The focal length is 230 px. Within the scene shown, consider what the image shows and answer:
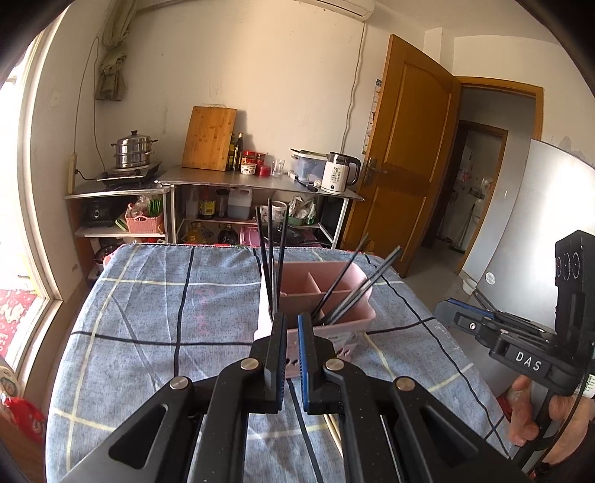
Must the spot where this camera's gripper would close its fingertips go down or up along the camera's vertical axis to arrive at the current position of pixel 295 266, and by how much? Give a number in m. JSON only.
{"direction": "up", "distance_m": 0.025}

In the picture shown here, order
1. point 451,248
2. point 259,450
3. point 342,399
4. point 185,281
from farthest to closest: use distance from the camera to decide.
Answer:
point 451,248, point 185,281, point 259,450, point 342,399

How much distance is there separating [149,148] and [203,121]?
40.5 cm

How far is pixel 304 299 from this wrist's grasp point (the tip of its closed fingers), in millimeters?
164

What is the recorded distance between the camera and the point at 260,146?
145.4 centimetres

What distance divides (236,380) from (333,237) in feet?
4.82

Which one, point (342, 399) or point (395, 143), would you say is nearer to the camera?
point (342, 399)

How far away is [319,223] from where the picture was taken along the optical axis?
5.589ft

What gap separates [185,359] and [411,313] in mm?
479

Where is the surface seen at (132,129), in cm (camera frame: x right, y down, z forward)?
(-112.9, -91.5, 109.8)

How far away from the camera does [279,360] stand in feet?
0.27

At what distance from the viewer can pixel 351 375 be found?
7.3 centimetres

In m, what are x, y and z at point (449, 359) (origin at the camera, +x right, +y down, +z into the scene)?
(0.319, 0.206, 0.362)

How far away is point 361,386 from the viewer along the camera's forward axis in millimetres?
67

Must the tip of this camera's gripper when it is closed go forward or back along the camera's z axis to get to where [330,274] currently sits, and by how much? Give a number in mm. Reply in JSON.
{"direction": "forward", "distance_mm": 214}

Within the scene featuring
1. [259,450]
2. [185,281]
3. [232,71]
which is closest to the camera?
[259,450]

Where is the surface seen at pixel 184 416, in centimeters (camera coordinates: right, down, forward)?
(-3.5, 4.9, 5.3)

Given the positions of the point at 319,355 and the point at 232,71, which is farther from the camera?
the point at 232,71

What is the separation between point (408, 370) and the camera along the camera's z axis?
335 millimetres

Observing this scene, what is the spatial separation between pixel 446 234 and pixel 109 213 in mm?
4163

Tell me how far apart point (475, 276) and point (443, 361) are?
8.765 feet

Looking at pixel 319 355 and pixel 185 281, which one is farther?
pixel 185 281

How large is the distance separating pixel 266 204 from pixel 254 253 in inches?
45.65

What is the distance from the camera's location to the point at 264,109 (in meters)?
1.31

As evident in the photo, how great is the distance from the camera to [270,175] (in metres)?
1.47

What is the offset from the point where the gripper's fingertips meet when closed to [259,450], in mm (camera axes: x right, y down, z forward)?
(-42, 192, 70)

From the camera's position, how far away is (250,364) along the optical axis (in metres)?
0.08
